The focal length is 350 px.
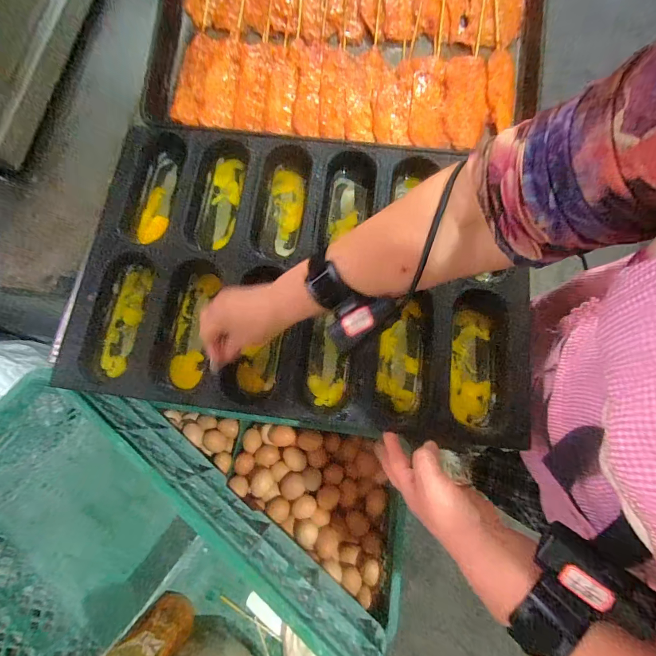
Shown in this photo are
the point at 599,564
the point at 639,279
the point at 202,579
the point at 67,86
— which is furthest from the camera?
the point at 67,86

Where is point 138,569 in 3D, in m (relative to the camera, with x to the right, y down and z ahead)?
(-0.318, 0.406, 0.580)

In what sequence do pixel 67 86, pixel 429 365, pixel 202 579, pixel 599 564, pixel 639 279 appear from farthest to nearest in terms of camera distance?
pixel 67 86
pixel 202 579
pixel 429 365
pixel 599 564
pixel 639 279

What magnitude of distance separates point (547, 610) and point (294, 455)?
1.565 ft

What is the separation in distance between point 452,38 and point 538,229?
1.775 feet

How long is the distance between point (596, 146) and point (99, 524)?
815 millimetres

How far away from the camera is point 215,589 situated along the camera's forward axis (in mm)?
564

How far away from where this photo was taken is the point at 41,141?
60.8cm

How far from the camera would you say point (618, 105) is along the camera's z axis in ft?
0.599

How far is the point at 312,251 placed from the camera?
18.85 inches

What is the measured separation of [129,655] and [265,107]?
0.789 m

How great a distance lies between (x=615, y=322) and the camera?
0.231 metres

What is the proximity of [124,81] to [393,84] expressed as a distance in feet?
1.718

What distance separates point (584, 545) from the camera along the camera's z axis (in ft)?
0.819

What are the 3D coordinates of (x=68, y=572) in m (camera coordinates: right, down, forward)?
(-0.433, 0.407, 0.576)

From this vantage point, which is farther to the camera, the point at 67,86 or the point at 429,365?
the point at 67,86

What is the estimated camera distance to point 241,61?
57.1 cm

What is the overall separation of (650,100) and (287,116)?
0.507 m

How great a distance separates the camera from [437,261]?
0.300 meters

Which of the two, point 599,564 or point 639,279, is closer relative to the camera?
point 639,279

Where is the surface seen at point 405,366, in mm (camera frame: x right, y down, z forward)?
(106, 52, 469)

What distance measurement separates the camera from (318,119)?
0.555m

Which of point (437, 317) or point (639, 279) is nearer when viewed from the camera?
point (639, 279)
